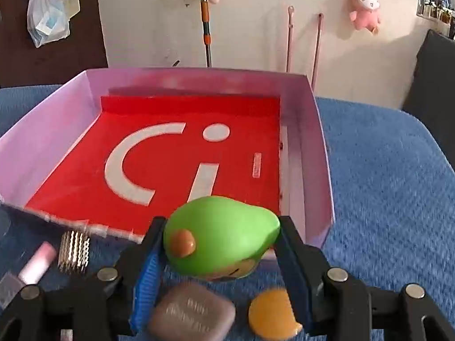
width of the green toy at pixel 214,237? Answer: ~38 mm
